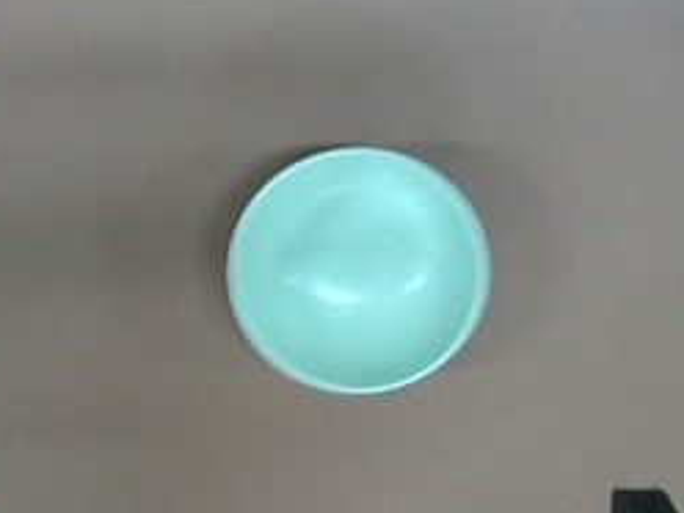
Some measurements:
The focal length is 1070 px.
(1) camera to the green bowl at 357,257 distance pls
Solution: ~606 mm
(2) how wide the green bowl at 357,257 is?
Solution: ~140 mm
